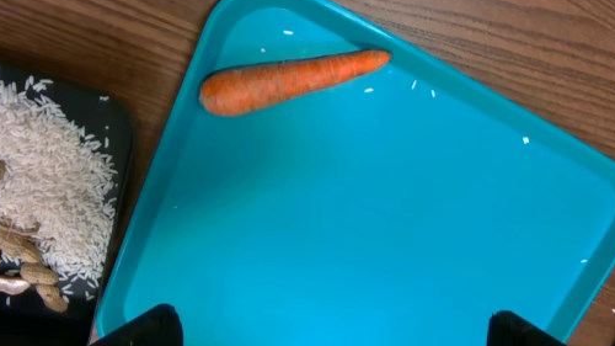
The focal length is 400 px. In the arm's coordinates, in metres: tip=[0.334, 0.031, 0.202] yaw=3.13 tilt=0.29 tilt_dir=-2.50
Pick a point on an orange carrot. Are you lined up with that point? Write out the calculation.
Orange carrot: pixel (240, 90)
Going straight down, the gripper lands at: (268, 153)
Error right in the image: about -0.018 m
Error up in the image: about 0.046 m
Image right, in the arm's axes = (cos(yaw), sin(yaw)) = (cos(3.13), sin(3.13)) = (-1.000, 0.012)
Image up, in the arm's axes = (-sin(yaw), cos(yaw)) = (-0.012, -1.000)
Move = error right * image right + error up * image up = -0.018 * (-1.000, 0.012) + 0.046 * (-0.012, -1.000) = (0.017, -0.046) m
New position = tip + move = (0.334, 0.031) + (0.017, -0.046) = (0.351, -0.015) m
Length of the move = sqrt(0.017^2 + (-0.046)^2) = 0.049 m
Lined up (within 0.02 m)? 0.049 >= 0.02, so no
